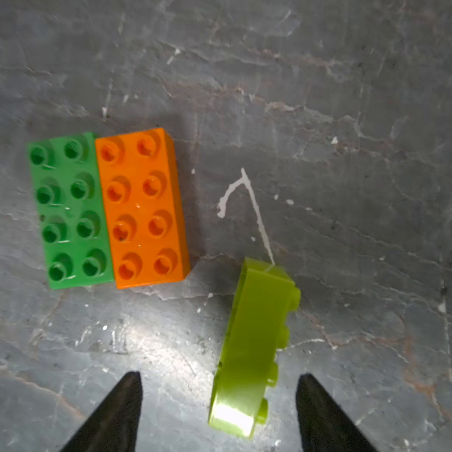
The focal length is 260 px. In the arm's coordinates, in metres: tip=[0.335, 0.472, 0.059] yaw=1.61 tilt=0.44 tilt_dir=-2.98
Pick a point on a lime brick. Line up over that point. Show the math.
Lime brick: pixel (255, 337)
Where the gripper would land: (227, 369)
Gap right in the picture ≈ 0.012 m
Gap up in the picture ≈ 0.013 m
Picture right, in the arm's axes = (cos(yaw), sin(yaw)) = (cos(1.61), sin(1.61)) = (-0.039, 0.999)
Picture up, in the arm's axes = (-sin(yaw), cos(yaw)) = (-0.999, -0.039)
Move = gap right × picture right + gap up × picture up = 0.012 × (-0.039, 0.999) + 0.013 × (-0.999, -0.039) = (-0.013, 0.011) m
Target = tip + move = (0.335, 0.472) + (-0.013, 0.011) = (0.322, 0.483) m
Distance to move = √((-0.013)² + 0.011²) = 0.017 m
Already lined up (within 0.02 m)? 0.017 < 0.02, so yes
